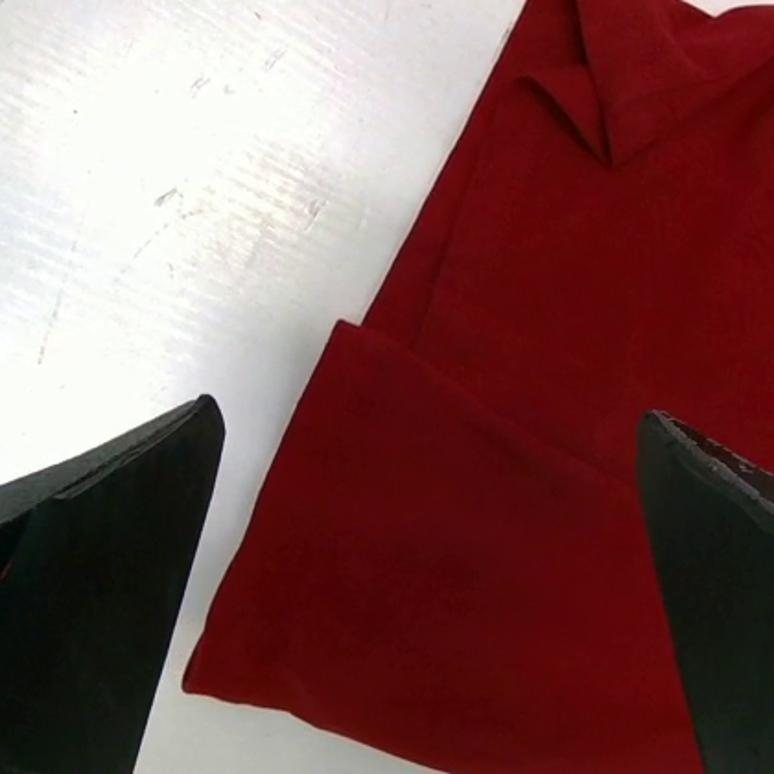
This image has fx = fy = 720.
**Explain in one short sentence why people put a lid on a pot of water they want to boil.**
A lid traps heat, so the water boils sooner.

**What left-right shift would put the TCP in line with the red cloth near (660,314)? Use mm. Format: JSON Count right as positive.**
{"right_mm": 87}

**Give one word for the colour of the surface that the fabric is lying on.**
White

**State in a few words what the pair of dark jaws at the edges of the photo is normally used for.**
Gripping and holding objects

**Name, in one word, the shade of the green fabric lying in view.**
Red

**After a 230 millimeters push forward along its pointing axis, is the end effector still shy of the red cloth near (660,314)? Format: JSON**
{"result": false}

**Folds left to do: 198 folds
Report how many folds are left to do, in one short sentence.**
There are 198 folds left to do.

